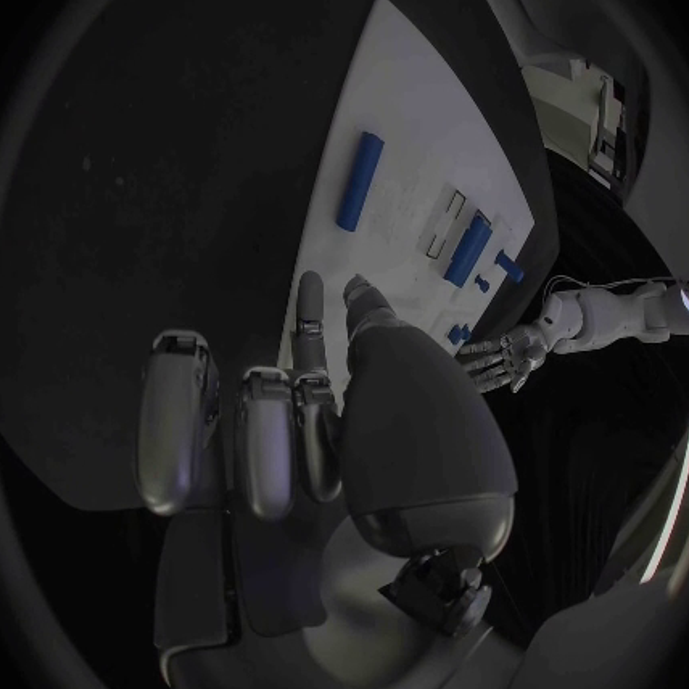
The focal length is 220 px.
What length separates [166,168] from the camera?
0.254ft

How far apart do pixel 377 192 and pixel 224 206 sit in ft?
0.343

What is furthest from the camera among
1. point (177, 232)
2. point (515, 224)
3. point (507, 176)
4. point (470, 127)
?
point (515, 224)

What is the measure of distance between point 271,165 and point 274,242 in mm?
41

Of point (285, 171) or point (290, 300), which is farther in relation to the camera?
point (290, 300)

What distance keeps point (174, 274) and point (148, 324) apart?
40mm

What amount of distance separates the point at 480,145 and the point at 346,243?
159mm

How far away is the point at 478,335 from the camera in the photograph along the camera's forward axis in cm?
44.3

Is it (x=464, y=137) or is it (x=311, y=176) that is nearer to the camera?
(x=311, y=176)

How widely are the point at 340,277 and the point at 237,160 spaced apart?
105mm

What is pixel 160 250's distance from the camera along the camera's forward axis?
99mm

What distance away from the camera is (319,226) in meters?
0.140

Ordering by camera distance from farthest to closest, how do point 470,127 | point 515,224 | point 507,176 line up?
point 515,224, point 507,176, point 470,127

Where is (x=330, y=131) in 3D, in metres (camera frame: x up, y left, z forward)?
(0.102, 0.008, 0.106)

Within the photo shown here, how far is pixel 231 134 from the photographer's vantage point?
0.086 meters

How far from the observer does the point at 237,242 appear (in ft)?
0.402

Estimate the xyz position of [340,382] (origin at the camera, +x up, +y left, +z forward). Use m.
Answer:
(-0.035, 0.004, 0.248)

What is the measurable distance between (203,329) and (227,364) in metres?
0.039

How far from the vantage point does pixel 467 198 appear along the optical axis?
18.5cm

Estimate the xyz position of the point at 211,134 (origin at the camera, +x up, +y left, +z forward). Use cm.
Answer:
(8.9, 6.9, 8.1)

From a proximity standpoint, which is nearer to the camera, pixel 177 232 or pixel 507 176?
pixel 177 232

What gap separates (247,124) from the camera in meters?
0.087

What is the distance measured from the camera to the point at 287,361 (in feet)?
0.652
